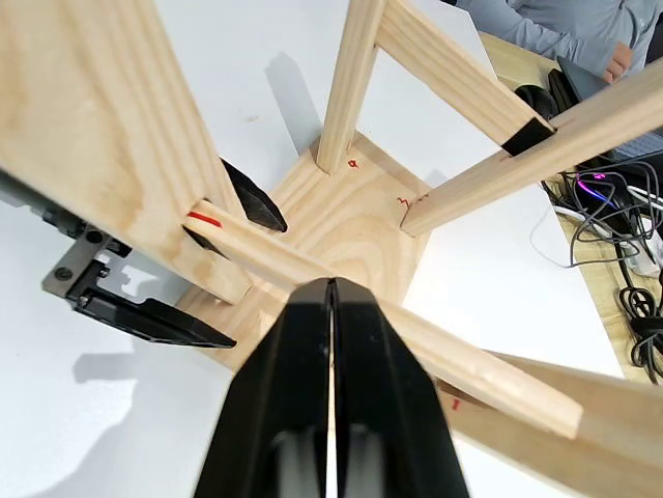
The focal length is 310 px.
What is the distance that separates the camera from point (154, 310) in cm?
16.2

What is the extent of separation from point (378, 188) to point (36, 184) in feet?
0.857

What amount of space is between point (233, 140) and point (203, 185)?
0.178 meters

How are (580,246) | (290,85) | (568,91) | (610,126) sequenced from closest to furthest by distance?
1. (610,126)
2. (290,85)
3. (580,246)
4. (568,91)

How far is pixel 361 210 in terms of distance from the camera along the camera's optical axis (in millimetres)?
288

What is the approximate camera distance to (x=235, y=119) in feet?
0.950

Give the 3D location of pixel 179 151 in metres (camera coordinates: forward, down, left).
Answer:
(0.107, -0.039, 0.052)

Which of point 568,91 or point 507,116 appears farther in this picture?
point 568,91

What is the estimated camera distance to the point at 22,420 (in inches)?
6.77

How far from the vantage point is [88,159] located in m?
0.084

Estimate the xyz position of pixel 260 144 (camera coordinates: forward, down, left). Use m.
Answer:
(0.290, -0.112, 0.066)

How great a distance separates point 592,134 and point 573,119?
0.068ft

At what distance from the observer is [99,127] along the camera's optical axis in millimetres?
81

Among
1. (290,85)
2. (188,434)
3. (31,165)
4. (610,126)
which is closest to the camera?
(31,165)

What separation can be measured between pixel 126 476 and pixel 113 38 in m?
0.216

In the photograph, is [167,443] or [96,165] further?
[167,443]

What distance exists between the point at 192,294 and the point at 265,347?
0.557 feet

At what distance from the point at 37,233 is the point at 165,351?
112mm

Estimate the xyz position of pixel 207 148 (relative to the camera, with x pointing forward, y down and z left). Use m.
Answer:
(0.119, -0.044, 0.047)

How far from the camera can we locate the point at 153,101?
9.0 centimetres

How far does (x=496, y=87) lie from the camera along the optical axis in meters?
0.185

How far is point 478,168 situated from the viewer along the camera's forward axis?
24.2 centimetres

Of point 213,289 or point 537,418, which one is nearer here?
point 537,418
